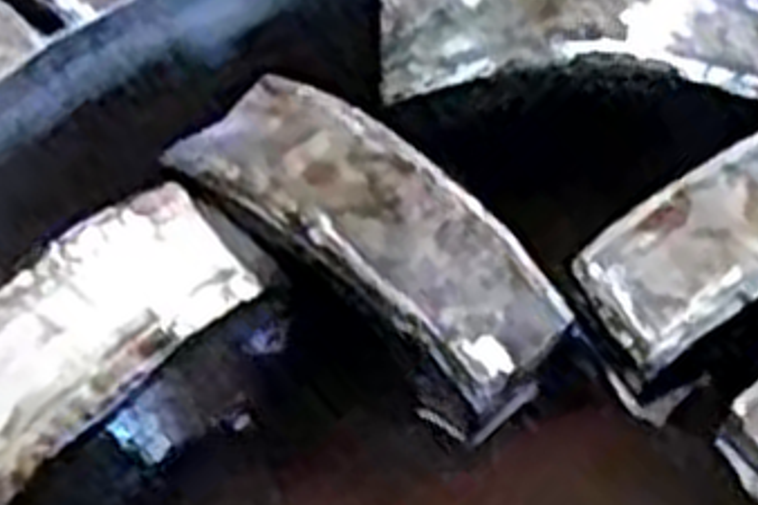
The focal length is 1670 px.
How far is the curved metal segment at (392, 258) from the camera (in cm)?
64.1
